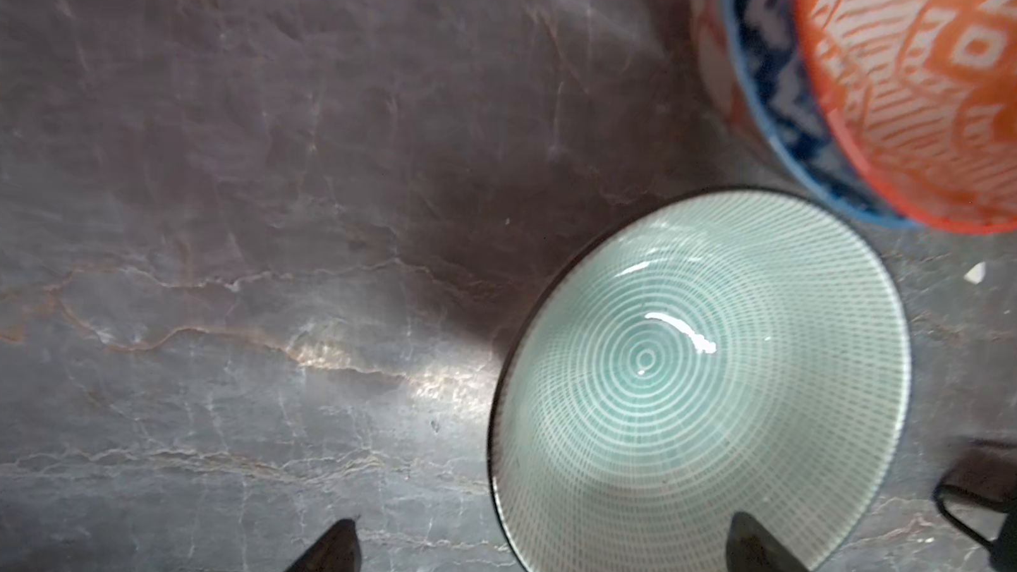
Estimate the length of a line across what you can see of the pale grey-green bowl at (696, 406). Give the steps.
Actual span ~ 11.1 cm
Edge pixels: (503, 530), (896, 290)
Span in pixels = sqrt((896 - 503)**2 + (530 - 290)**2) = 460 px
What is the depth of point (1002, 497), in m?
0.217
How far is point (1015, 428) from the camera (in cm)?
20.7
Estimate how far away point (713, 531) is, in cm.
13.8
